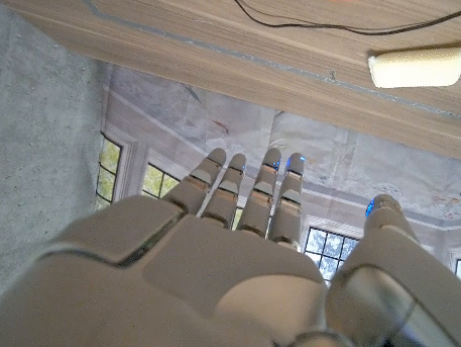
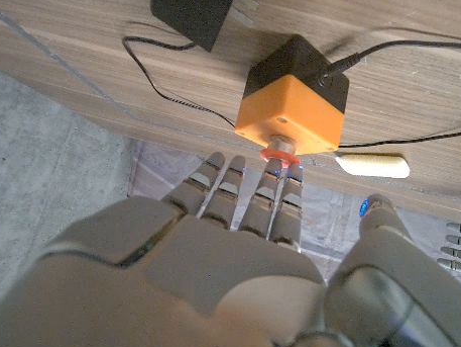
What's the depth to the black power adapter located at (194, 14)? Around 5.9 in.
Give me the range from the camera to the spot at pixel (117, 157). Around 35.5 in.
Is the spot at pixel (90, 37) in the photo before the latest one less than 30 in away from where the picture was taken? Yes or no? Yes.
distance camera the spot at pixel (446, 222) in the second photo Around 26.5 in.
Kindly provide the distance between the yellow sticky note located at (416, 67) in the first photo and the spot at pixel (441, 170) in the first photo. Around 23.6 in.
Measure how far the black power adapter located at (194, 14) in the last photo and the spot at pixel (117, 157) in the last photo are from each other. Around 33.3 in.
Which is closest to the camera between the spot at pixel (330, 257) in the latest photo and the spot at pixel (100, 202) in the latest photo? The spot at pixel (330, 257) in the latest photo.
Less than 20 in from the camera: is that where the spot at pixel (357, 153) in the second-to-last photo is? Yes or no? No.
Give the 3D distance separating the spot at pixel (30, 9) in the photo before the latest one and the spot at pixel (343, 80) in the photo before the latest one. Around 23.9 in.
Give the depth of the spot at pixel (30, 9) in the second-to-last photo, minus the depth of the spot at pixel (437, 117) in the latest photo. 11.7 in.
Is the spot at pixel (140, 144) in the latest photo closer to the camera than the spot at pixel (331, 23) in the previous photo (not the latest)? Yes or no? No.
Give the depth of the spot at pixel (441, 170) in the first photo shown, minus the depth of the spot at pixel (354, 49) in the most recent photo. 19.0 in.
